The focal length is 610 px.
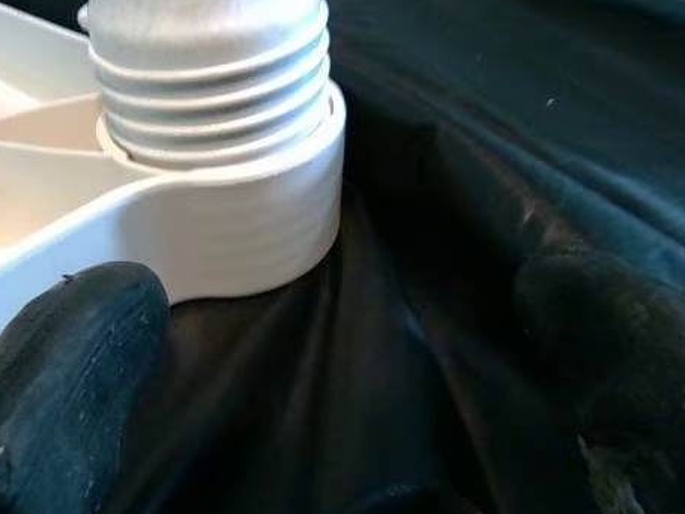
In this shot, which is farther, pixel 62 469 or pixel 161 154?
pixel 161 154

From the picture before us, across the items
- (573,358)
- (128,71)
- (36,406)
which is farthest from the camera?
(128,71)

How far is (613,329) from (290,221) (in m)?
0.078

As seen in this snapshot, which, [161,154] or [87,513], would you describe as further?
[161,154]

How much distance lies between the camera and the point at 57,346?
0.067 meters

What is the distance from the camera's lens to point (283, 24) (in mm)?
115

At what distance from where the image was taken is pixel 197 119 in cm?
12.0

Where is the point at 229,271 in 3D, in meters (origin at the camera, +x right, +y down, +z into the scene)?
(-0.027, 0.003, 0.143)

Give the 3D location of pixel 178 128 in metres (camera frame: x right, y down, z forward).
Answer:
(-0.034, -0.026, 0.121)

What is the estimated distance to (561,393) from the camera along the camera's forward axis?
9.0cm

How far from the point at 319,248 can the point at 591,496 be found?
0.259 feet

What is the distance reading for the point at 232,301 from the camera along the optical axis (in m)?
0.148

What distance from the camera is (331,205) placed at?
0.149 meters

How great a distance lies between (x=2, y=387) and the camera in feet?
0.200

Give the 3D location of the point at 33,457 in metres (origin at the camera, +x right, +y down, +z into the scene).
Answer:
(-0.031, 0.020, 0.059)

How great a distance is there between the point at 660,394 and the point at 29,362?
0.229ft

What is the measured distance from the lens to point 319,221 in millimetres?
147

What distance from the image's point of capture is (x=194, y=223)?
130mm

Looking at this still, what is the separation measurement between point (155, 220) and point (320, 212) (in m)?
0.039

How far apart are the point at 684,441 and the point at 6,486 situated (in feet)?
0.225

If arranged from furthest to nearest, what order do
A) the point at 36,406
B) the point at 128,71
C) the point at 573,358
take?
the point at 128,71
the point at 573,358
the point at 36,406

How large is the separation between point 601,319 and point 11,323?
0.075m

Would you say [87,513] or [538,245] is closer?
[87,513]
